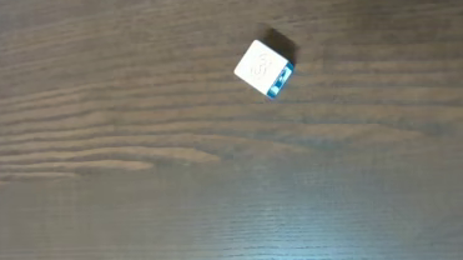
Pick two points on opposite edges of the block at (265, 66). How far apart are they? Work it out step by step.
True size ≈ 3.0 cm
Edge pixels: (253, 87), (275, 52)
Size in pixels = √((275 − 253)² + (87 − 52)²) = 41 px
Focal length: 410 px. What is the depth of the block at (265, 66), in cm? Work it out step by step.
Distance from the camera = focal length × true size ÷ size in pixels = 410 × 3.0 ÷ 41 = 30.0 cm
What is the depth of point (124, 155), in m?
0.354
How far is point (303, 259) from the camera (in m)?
0.321
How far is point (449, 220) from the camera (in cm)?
29.9
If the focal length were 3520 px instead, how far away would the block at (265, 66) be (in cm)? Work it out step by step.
Distance from the camera = focal length × true size ÷ size in pixels = 3520 × 3.0 ÷ 41 = 257.6 cm
